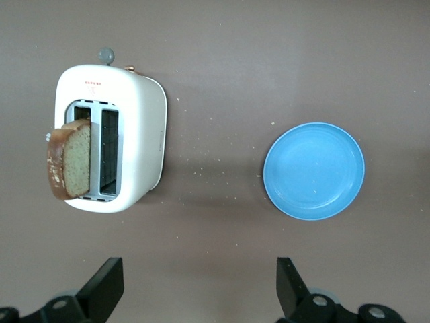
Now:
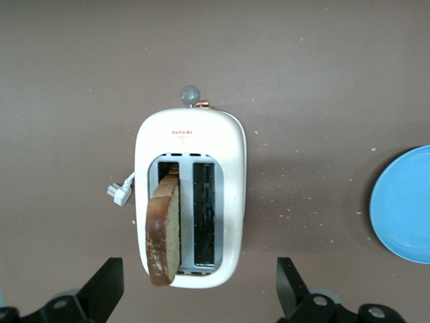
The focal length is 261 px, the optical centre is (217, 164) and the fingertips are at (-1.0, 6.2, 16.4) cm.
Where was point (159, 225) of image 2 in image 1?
[59, 147]
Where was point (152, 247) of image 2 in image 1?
[51, 163]
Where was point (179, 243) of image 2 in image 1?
[87, 174]
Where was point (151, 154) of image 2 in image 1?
[68, 99]
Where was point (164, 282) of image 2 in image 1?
[64, 195]
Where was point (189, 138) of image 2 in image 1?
[98, 89]
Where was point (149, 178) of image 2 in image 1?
[66, 119]
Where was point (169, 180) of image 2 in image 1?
[80, 121]
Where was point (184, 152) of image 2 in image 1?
[94, 99]
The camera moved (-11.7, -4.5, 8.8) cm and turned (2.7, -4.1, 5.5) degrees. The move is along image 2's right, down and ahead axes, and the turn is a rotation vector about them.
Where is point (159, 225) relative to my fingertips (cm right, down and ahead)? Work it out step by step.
Same point in image 1: (59, 147)
Lens distortion: small
With the camera's turn undone = (59, 147) rotated by (-2.7, 4.1, -5.5) degrees = (83, 173)
Disparity in x = 83 - 159 = -76 px
Pixels from centre = 83 - 217 = -134 px
Depth = (focal length * move right - pixels from centre * move ahead) / disparity = (261 * (-11.7) - (-134) * 8.8) / (-76) = (-3053.7 - (-1179.2)) / (-76) = -1874.5 / (-76) = 24.7 cm
Right of the camera = (x - centre x) * depth / focal length = (159 - 217) * 24.7 / 261 = -5.5 cm
Down from the camera = (y - centre y) * depth / focal length = (225 - 164) * 24.7 / 261 = 5.8 cm
Offset = (right, down, depth) - fingertips = (-5.5, 5.8, 24.7) - (-1.0, 6.2, 16.4) = (-4.5, -0.4, 8.3) cm
Between the fingers? no
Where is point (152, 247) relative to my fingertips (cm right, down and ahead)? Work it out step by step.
Same point in image 1: (51, 163)
Lens distortion: small
With the camera's turn undone = (51, 163) rotated by (-2.7, 4.1, -5.5) degrees = (77, 190)
Disparity in x = 77 - 152 = -75 px
Pixels from centre = 77 - 217 = -140 px
Depth = (focal length * move right - pixels from centre * move ahead) / disparity = (261 * (-11.7) - (-140) * 8.8) / (-75) = (-3053.7 - (-1232)) / (-75) = -1821.7 / (-75) = 24.3 cm
Right of the camera = (x - centre x) * depth / focal length = (152 - 217) * 24.3 / 261 = -6.1 cm
Down from the camera = (y - centre y) * depth / focal length = (247 - 164) * 24.3 / 261 = 7.7 cm
Offset = (right, down, depth) - fingertips = (-6.1, 7.7, 24.3) - (-1.0, 6.2, 16.4) = (-5.1, 1.5, 7.9) cm
Between the fingers? no
